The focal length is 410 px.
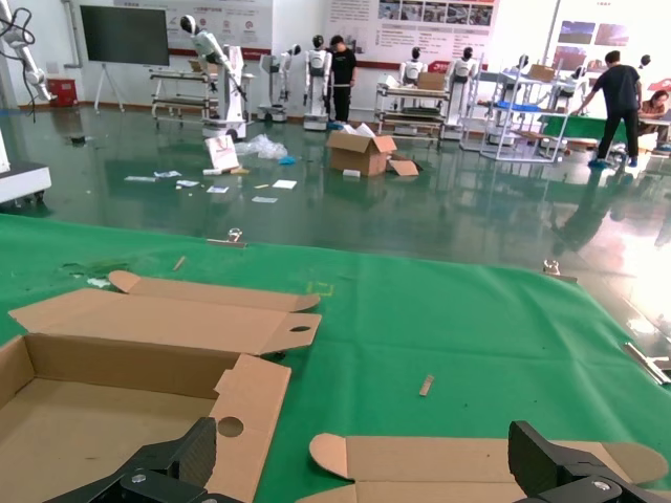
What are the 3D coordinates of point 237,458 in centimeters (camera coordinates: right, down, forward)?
(-6.9, 14.1, 28.1)

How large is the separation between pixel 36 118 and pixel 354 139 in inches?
177.10

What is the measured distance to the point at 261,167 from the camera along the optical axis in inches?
168.14

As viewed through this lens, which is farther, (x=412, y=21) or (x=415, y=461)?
(x=412, y=21)

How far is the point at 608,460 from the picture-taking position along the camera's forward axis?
362mm

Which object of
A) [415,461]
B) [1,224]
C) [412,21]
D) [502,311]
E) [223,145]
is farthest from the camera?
[412,21]

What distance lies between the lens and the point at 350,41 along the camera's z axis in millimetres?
6004

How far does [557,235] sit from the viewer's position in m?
3.247

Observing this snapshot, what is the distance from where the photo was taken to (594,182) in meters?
4.743

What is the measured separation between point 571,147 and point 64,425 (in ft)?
23.098

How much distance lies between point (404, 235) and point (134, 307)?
2.620 m

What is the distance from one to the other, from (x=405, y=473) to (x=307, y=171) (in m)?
4.121

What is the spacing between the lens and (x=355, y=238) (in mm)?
2898

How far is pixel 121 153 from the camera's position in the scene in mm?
4299

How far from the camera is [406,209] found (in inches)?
139.08

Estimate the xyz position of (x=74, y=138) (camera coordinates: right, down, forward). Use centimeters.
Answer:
(-298.7, -131.4, 462.2)

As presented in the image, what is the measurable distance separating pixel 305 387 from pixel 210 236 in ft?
7.827

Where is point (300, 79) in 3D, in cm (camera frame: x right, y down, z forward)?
(-56.4, -264.8, 618.5)

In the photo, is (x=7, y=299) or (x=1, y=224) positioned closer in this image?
(x=7, y=299)

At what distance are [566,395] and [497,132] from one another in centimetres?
609.7

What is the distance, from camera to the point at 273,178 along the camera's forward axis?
156.26 inches

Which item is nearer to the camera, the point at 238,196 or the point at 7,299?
the point at 7,299

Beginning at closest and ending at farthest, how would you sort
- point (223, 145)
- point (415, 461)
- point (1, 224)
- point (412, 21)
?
point (415, 461) < point (1, 224) < point (223, 145) < point (412, 21)
